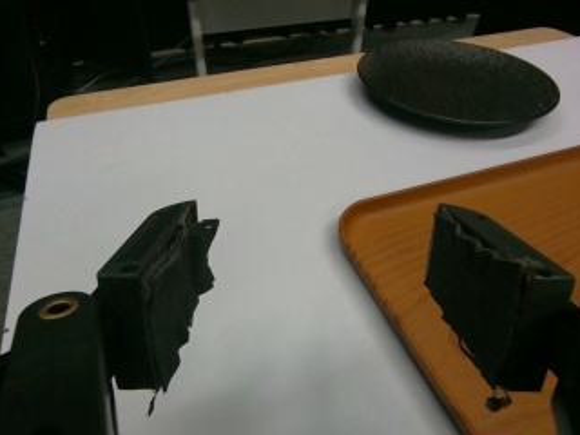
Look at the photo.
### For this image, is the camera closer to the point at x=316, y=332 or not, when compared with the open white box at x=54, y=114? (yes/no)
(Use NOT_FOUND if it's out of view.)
NOT_FOUND

### Check which of the point at x=57, y=20 and the plate at x=455, y=84 is farther from the camera. (Use NOT_FOUND if it's out of view.)
The point at x=57, y=20.

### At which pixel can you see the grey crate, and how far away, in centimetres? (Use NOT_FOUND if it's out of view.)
NOT_FOUND

### Is the separation between the point at x=261, y=238 and the camera under 18 cm? (yes/no)
No.

### How far away does the point at x=473, y=251 sit from the point where this was shot?
8.4 cm.

